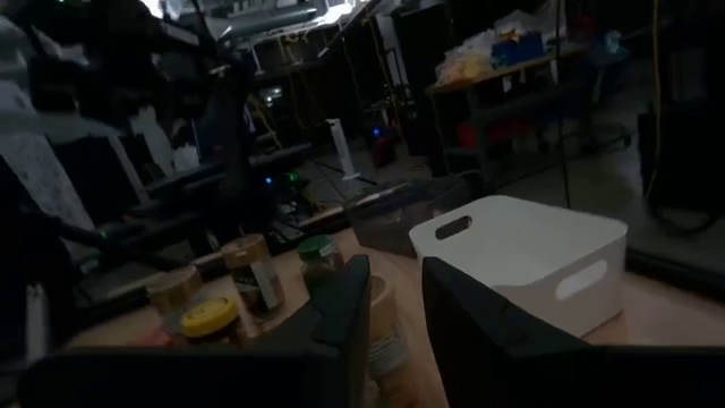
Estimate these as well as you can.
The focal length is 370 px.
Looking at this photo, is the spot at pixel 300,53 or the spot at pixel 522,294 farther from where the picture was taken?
spot at pixel 300,53
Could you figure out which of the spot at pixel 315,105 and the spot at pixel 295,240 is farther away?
spot at pixel 315,105
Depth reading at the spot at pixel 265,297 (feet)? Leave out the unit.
1.6
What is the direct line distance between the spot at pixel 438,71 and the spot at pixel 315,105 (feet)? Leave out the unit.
6.3
